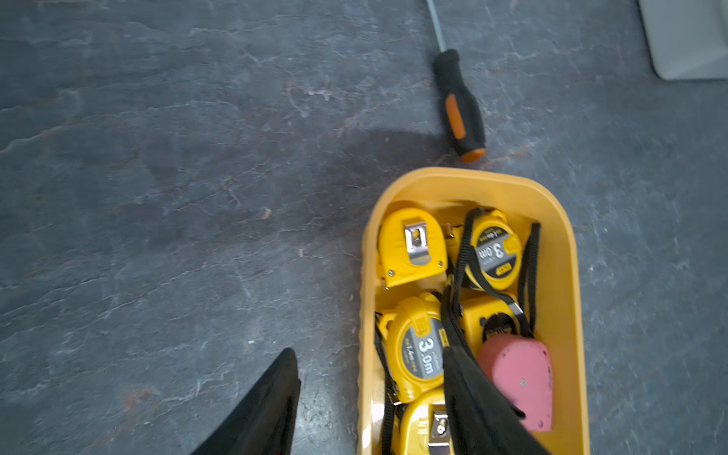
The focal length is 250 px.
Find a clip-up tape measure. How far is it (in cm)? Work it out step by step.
Location: (410, 326)
Endpoints: (386, 355), (446, 339)
Size in the image = sqrt((446 - 386)^2 + (355 - 339)^2) = 62 px
Physical size: about 4.6 cm
Depth = focal length * physical size / size in the image = 250 * 4.6 / 62 = 18.5 cm
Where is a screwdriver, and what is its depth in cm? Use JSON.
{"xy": [463, 125], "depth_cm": 22.2}
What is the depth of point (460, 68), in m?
0.26
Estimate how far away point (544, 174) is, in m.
0.28
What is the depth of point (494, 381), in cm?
18.2
